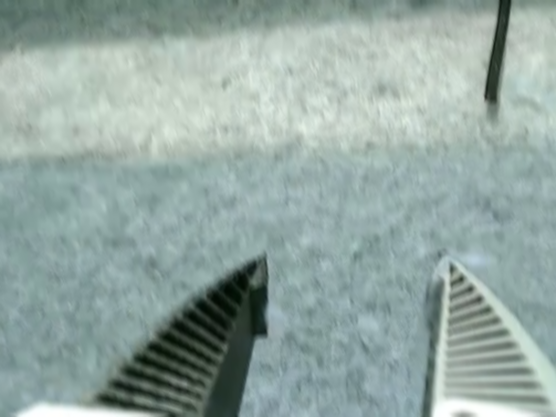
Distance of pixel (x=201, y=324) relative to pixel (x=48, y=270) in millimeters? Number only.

142

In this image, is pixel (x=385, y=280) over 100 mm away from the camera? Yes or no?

yes

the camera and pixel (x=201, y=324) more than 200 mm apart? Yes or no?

no

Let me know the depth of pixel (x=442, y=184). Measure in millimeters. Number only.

208

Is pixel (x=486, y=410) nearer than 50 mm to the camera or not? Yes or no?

no

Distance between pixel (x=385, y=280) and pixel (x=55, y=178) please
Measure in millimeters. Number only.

159

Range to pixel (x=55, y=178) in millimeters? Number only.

240

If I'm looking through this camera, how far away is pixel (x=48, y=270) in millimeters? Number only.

219

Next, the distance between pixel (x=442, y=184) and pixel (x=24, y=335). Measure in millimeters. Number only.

183

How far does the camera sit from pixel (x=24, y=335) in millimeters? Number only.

208

